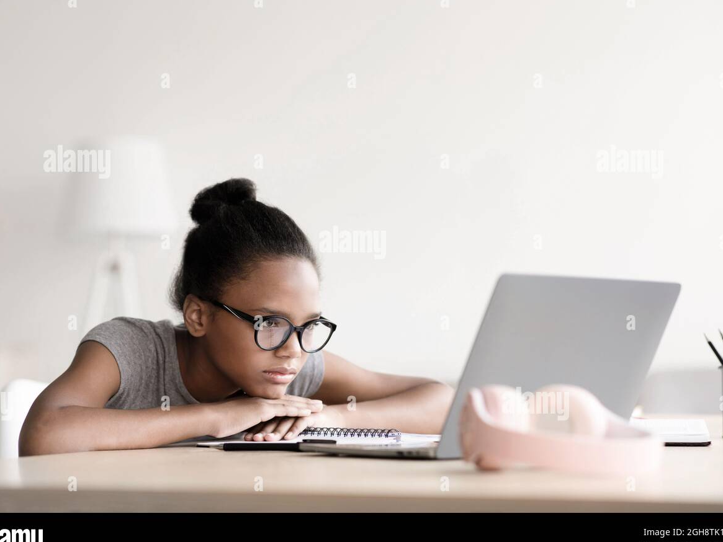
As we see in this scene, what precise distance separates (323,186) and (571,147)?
923mm

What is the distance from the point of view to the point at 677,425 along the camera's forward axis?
125 cm

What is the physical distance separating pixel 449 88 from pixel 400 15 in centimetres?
34

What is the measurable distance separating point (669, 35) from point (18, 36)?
247 cm

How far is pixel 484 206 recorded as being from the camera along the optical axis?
10.5 ft

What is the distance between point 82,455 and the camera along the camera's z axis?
0.98 meters

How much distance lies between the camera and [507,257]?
10.4 feet

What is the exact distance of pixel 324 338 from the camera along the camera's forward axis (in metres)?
3.25

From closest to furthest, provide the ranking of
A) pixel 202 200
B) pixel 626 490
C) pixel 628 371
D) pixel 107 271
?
pixel 626 490 → pixel 628 371 → pixel 202 200 → pixel 107 271

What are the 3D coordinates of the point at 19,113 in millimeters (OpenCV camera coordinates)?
(-1324, -611, 3364)

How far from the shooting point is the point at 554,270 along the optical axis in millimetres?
3128

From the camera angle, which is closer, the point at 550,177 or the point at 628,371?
the point at 628,371

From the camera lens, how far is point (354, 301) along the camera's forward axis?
3221 mm

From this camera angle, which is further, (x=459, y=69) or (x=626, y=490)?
(x=459, y=69)

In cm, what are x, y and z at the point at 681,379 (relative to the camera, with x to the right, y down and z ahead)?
(108, 36, 295)

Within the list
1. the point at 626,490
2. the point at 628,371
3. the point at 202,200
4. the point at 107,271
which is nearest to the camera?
the point at 626,490

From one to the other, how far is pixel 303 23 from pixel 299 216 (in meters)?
0.74

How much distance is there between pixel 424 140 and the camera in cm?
323

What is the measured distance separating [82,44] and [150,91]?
329 millimetres

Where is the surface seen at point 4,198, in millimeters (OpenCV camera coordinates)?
(-1378, -279, 3349)

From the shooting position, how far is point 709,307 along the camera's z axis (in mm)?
3128

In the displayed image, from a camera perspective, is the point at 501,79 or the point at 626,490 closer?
the point at 626,490

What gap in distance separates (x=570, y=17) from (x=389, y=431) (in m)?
2.45
